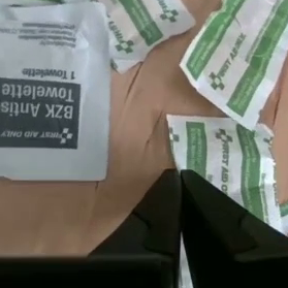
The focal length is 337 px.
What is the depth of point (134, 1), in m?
0.115
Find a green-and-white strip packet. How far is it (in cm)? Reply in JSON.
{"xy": [227, 160], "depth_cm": 11.9}
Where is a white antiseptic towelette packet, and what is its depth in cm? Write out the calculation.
Position in the image: (16, 105)
Opposite edges: (14, 178), (27, 8)
Size in the image = √((27 - 14)² + (178 - 8)²) = 170 px
True size ≈ 5.3 cm
Depth = focal length × true size / size in the image = 337 × 5.3 / 170 = 10.5 cm
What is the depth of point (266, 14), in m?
0.128
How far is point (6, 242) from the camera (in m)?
0.102
